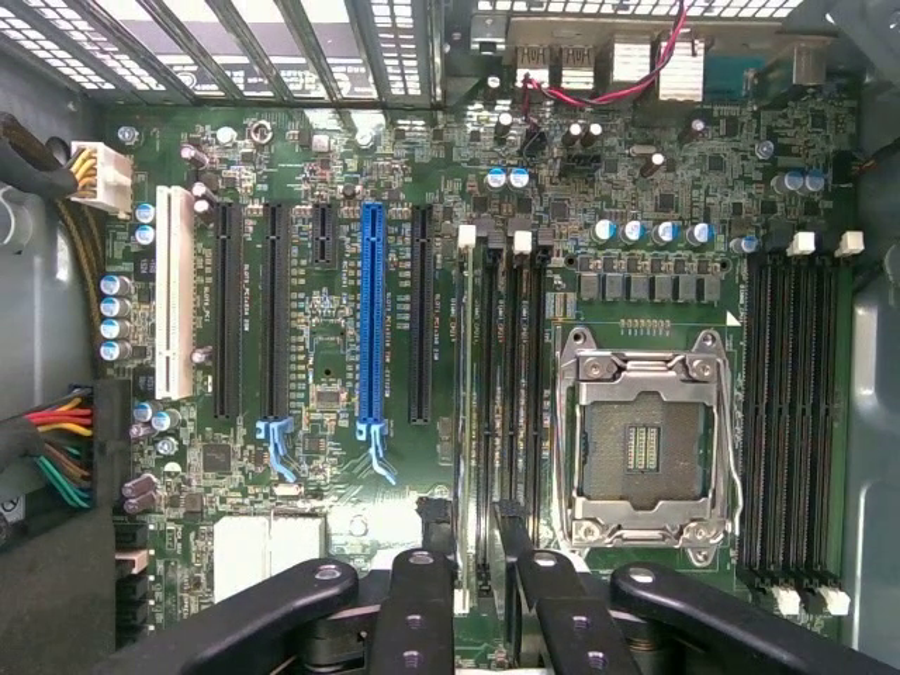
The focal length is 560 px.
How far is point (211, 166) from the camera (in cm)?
23.1
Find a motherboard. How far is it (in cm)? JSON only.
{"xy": [557, 310], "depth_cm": 23.5}
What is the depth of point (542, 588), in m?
0.10
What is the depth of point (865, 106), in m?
0.23
